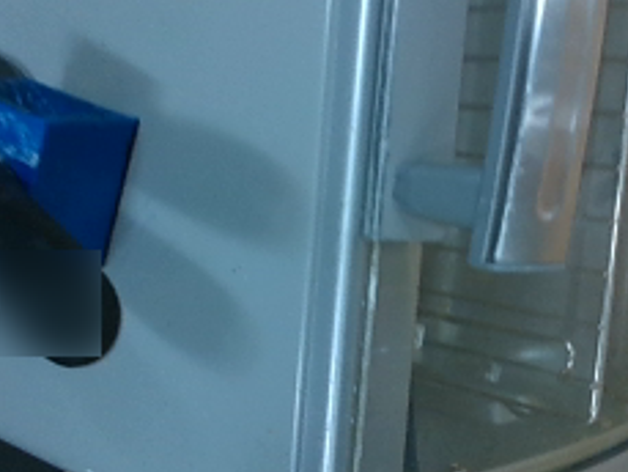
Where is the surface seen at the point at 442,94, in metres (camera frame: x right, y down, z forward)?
(0.032, -0.035, 0.207)

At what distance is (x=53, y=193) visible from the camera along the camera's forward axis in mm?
225

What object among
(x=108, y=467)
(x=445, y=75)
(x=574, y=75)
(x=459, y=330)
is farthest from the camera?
(x=459, y=330)

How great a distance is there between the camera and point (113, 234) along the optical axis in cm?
25.8

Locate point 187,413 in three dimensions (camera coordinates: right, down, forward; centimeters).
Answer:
(-3.6, 5.0, 24.2)

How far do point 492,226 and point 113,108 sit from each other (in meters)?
0.135

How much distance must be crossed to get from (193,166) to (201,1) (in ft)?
0.148

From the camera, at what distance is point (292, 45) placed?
0.213 m

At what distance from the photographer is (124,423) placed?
0.851 ft

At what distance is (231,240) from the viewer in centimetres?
22.8

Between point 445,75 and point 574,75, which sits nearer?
point 574,75

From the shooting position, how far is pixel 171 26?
240 millimetres

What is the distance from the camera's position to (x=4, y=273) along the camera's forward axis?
17.9cm

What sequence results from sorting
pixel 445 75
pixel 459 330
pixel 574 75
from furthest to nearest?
pixel 459 330
pixel 445 75
pixel 574 75

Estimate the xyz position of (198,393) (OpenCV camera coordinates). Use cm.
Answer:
(-3.2, 4.4, 23.8)

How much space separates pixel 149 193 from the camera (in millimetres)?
248

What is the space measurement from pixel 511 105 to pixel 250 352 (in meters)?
0.100

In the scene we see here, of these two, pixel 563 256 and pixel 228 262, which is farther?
pixel 228 262

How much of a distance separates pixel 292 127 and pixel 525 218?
0.071 metres

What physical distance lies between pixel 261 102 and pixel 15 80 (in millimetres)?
83

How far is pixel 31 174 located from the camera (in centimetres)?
21.6

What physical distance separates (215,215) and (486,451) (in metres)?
0.111

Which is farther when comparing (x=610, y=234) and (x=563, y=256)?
(x=610, y=234)
